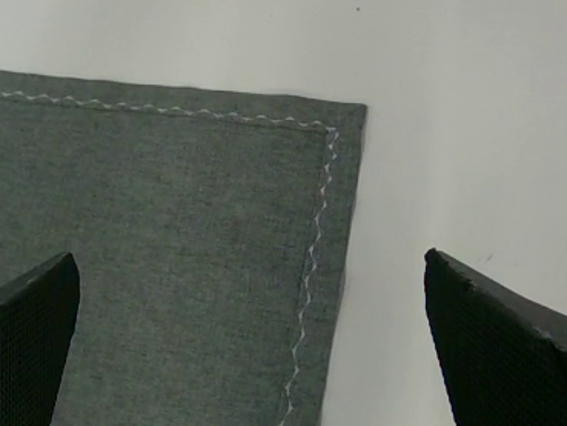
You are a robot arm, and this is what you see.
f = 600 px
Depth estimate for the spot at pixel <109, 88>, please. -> The camera is 477 mm from the spot at pixel <109, 88>.
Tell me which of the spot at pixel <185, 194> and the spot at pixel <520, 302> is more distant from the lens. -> The spot at pixel <185, 194> is deeper.
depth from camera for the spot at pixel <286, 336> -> The spot at pixel <286, 336> sits about 402 mm away.
